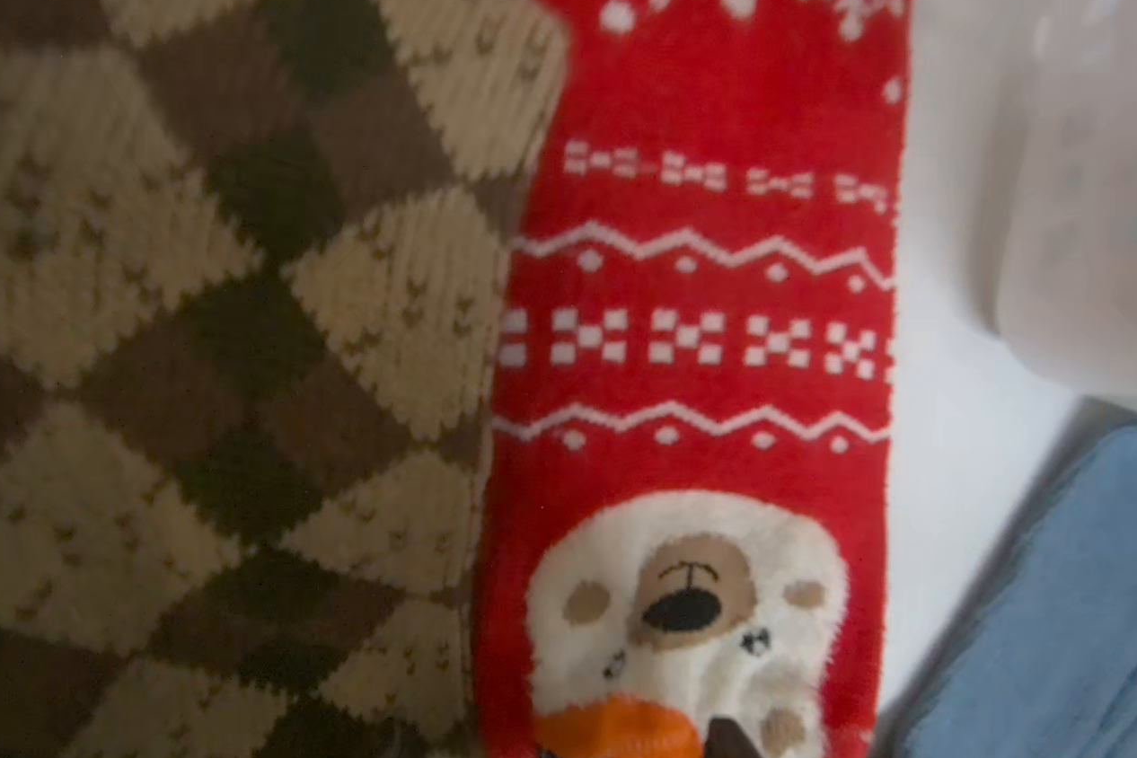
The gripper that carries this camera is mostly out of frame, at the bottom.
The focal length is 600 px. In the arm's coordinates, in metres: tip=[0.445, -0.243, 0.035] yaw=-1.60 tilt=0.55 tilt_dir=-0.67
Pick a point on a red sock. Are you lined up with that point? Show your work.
Red sock: at (686, 535)
Where the gripper would land: (555, 737)
Error right in the picture ≈ 0.021 m
Error up in the picture ≈ 0.030 m
Picture right, in the arm's axes = (cos(yaw), sin(yaw)) = (cos(-1.60), sin(-1.60)) = (-0.029, -1.000)
Picture up, in the arm's axes = (-sin(yaw), cos(yaw)) = (1.000, -0.029)
Move = error right × picture right + error up × picture up = 0.021 × (-0.029, -1.000) + 0.030 × (1.000, -0.029) = (0.029, -0.022) m
New position = tip + move = (0.445, -0.243) + (0.029, -0.022) = (0.474, -0.265) m
Distance to move = √(0.029² + (-0.022)²) = 0.036 m
Lined up (within 0.02 m)? 0.036 ≥ 0.02, so no
